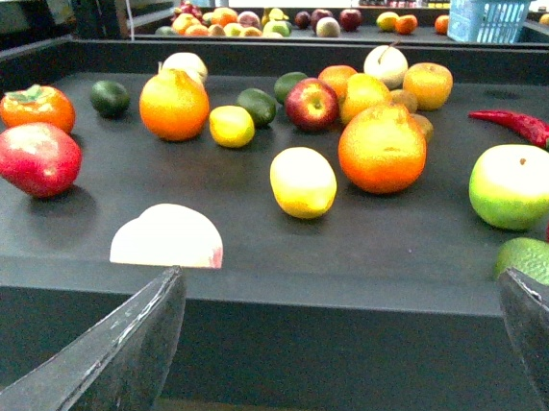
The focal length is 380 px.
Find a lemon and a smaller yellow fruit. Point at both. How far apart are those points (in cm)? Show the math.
Lemon: at (303, 181), depth ~ 36.7 cm
Smaller yellow fruit: at (232, 127), depth ~ 52.5 cm
Gap across the image ~ 12.8 cm
Depth gap = 52.5 - 36.7 = 15.8 cm
Straight-line distance = sqrt(gap across the image**2 + depth gap**2) = sqrt(12.8**2 + 15.8**2) = 20.3 cm
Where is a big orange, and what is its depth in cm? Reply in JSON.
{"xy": [382, 149], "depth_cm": 40.0}
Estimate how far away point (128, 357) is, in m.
0.074
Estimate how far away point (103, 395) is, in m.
0.067
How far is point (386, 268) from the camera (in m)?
0.331
